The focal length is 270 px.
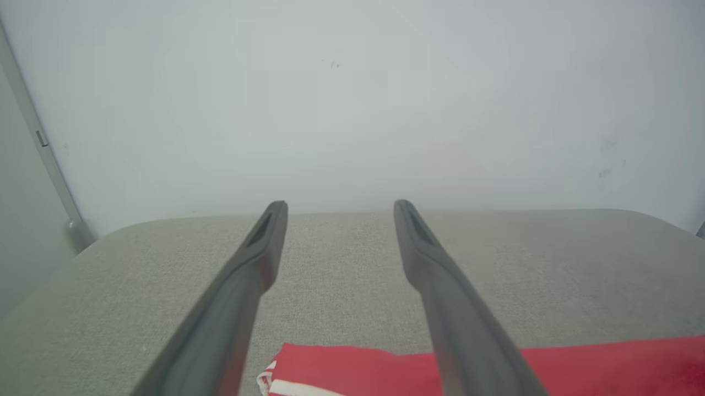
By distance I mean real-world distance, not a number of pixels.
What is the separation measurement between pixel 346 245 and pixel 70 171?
2.388ft

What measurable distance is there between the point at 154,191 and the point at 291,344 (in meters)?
0.610

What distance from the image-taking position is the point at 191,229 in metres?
0.448

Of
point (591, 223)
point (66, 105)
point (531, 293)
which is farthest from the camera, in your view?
point (66, 105)

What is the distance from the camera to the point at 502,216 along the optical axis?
49.5cm

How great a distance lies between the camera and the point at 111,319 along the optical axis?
0.275 meters

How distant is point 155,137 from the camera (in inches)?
23.70

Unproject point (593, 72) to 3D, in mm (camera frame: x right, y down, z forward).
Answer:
(566, -269, 605)

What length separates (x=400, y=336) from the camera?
26.5 cm

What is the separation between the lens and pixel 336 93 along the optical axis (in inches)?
23.11

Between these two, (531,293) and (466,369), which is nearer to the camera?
(466,369)

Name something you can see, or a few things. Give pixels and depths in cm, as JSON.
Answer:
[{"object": "garment", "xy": [386, 363], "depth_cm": 23.2}]

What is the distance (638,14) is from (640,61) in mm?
108

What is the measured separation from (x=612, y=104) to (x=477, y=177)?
0.373 meters

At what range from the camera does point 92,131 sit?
58.8 centimetres

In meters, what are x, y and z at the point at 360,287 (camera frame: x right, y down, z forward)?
(0.011, 0.120, 0.322)

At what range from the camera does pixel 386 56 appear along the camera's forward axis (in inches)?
22.15
